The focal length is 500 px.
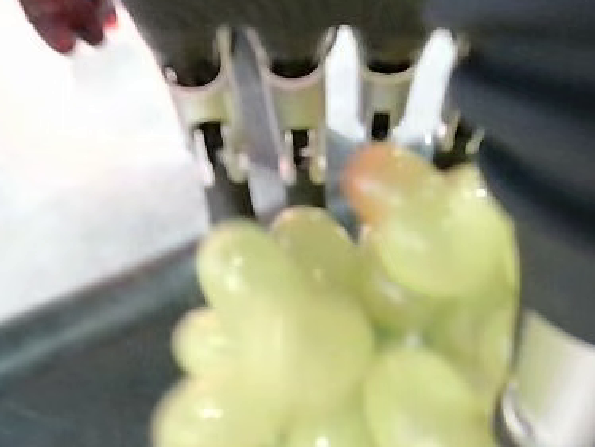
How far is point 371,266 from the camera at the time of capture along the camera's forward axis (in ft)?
0.386

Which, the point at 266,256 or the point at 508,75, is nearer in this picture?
the point at 508,75

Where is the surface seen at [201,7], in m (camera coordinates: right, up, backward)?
(-0.014, 0.032, -0.080)

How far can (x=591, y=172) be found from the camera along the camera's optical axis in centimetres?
4.9

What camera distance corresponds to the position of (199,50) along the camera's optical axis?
94 mm

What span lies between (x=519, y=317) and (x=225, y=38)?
71 millimetres

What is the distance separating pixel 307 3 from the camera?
0.261ft

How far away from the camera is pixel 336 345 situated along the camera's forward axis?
110 mm

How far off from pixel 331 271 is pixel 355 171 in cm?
2.5

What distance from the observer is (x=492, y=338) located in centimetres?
11.0

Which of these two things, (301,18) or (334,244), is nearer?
(301,18)

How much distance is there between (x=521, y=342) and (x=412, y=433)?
0.039 m

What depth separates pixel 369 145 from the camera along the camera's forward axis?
126mm

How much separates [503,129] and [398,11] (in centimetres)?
3.7

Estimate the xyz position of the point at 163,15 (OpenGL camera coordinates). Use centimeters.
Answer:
(-2.0, 3.1, -8.2)

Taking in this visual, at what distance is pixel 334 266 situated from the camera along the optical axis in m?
0.119

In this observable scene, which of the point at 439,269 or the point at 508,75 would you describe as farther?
the point at 439,269

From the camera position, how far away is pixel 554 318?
0.060 meters

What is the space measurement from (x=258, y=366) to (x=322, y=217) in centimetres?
4.2

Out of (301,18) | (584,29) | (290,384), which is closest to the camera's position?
(584,29)

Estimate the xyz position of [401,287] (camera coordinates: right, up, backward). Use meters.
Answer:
(0.025, -0.015, -0.115)

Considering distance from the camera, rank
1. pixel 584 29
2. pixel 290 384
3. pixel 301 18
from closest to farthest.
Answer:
pixel 584 29 → pixel 301 18 → pixel 290 384

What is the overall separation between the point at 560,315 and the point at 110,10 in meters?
0.389
